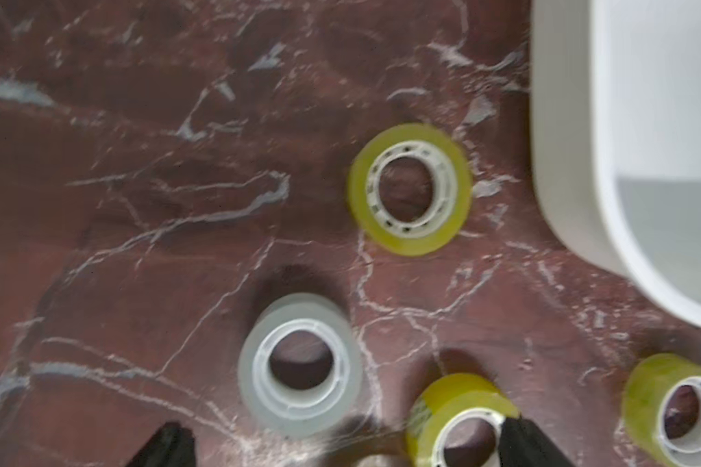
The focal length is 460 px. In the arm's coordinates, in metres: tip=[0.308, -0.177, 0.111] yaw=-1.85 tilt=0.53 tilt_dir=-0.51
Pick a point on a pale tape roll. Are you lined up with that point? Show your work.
Pale tape roll: pixel (299, 413)
Going straight down, the gripper lands at: (317, 332)
Gap right in the image ≈ -0.007 m
Gap up in the image ≈ -0.028 m
Image right, in the arm's axes = (cos(yaw), sin(yaw)) = (cos(-1.85), sin(-1.85)) = (-0.276, -0.961)
Image up, in the arm's axes = (-sin(yaw), cos(yaw)) = (0.961, -0.276)
Move = gap right × image right + gap up × image up = -0.007 × (-0.276, -0.961) + (-0.028) × (0.961, -0.276) = (-0.025, 0.014) m
Target = tip + move = (0.308, -0.177) + (-0.025, 0.014) = (0.283, -0.163) m
Distance to move = √((-0.025)² + 0.014²) = 0.029 m
Lined up (within 0.02 m)? 0.029 ≥ 0.02, so no
